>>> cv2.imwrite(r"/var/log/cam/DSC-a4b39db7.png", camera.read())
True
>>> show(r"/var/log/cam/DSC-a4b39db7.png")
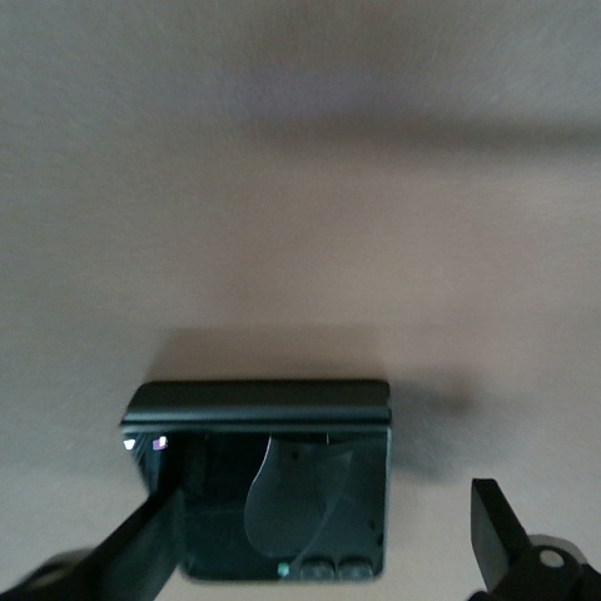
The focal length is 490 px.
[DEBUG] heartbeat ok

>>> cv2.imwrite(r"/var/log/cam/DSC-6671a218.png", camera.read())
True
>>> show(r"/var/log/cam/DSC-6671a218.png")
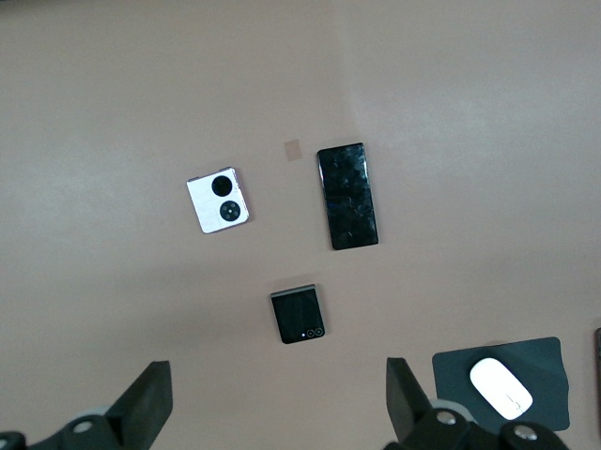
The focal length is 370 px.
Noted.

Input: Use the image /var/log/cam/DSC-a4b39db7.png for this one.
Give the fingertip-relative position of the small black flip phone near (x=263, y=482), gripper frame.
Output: Left 1.8 centimetres; up 1.2 centimetres; back 2.0 centimetres.
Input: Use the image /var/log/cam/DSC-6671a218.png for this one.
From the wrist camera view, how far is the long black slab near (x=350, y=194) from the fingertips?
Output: 42.1 centimetres.
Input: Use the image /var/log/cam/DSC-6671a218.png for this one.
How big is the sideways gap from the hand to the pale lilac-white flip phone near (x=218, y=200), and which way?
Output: Left 12.1 centimetres.
